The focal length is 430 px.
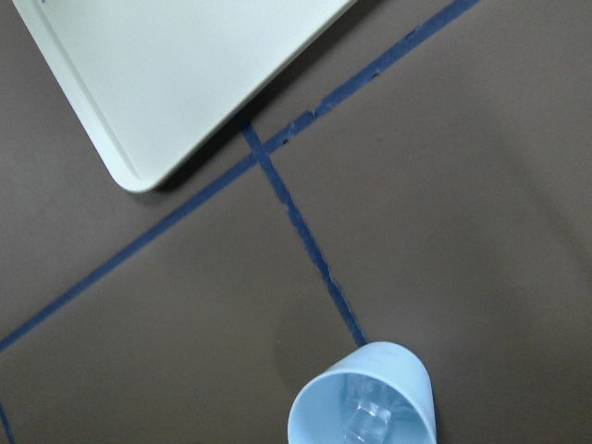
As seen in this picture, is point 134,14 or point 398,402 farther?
point 134,14

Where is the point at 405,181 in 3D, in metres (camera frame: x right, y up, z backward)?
(0.071, 0.025, -0.280)

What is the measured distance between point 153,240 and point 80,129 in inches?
4.95

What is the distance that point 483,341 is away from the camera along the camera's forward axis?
26.6 centimetres

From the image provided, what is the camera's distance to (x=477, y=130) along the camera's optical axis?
0.262 metres

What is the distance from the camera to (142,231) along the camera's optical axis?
0.363 m

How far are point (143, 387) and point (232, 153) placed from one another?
0.217 meters

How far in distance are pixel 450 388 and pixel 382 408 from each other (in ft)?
0.152

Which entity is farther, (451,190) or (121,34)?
(121,34)

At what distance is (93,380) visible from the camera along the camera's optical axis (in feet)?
1.287

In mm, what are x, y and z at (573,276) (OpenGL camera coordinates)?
(159, -32, -246)

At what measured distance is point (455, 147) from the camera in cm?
26.8

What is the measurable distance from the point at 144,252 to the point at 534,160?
298mm

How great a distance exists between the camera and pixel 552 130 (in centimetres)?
24.7

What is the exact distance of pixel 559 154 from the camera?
0.809 feet

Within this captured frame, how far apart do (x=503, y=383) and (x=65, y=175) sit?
1.289 ft

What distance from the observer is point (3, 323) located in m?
0.436

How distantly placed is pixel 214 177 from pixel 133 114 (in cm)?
9.4

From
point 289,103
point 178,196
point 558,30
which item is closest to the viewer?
point 558,30

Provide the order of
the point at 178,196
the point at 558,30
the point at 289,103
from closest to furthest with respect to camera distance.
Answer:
the point at 558,30 → the point at 289,103 → the point at 178,196

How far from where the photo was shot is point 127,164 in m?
0.361

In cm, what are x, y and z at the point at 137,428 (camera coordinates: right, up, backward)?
(-14.0, -18.3, -37.5)

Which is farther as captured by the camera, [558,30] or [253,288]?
[253,288]
